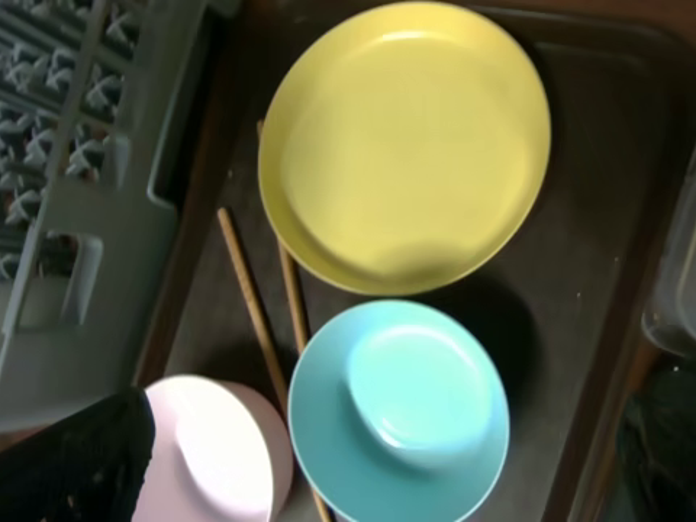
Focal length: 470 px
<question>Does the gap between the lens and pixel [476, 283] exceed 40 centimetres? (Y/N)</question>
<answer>N</answer>
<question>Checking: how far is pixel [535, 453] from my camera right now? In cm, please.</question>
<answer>around 25.8 centimetres</answer>
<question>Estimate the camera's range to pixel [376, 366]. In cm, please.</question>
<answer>around 28.8 centimetres</answer>
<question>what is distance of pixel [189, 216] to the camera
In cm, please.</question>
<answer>around 36.3 centimetres</answer>
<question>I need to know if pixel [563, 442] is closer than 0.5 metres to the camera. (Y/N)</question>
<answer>Y</answer>
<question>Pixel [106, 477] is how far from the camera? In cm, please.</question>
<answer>around 8.7 centimetres</answer>
